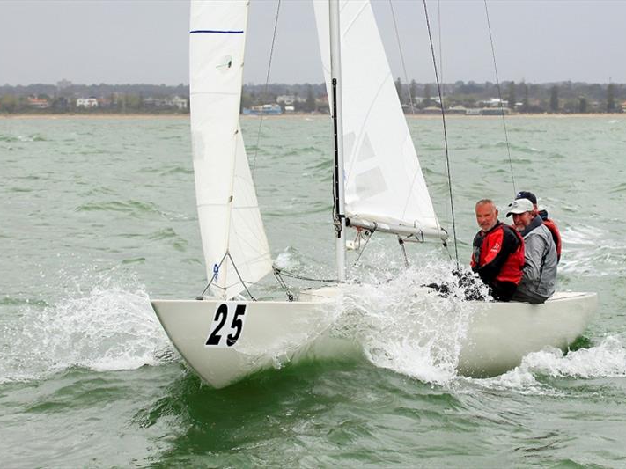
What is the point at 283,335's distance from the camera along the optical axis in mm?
12703

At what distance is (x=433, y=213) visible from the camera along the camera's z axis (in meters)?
15.6

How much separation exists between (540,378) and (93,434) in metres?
3.68

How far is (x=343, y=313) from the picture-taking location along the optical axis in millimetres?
13344

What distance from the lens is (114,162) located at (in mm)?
61692

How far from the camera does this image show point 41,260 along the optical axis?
975 inches

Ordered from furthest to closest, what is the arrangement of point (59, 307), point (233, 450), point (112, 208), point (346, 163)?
point (112, 208) > point (59, 307) > point (346, 163) > point (233, 450)

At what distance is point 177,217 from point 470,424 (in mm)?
21767

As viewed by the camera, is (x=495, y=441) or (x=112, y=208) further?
(x=112, y=208)

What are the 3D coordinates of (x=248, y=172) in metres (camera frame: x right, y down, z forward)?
(-0.46, -0.44, 13.79)

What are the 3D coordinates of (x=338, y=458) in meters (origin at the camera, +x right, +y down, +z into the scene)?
(0.15, 1.31, 11.23)

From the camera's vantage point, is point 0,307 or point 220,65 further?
point 0,307

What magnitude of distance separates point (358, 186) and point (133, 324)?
3238 mm

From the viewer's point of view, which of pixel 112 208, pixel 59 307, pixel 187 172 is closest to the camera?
pixel 59 307

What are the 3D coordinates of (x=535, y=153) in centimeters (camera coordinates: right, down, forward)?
(801, -291, 6918)

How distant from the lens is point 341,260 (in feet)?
45.9

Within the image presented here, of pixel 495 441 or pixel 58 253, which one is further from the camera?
pixel 58 253

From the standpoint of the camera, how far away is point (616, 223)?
3300 centimetres

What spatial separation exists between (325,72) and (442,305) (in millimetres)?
2158

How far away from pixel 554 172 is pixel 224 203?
132 feet

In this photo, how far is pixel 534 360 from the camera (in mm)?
14600

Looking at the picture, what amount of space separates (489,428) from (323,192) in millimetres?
29733

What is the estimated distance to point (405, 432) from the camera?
1210 centimetres
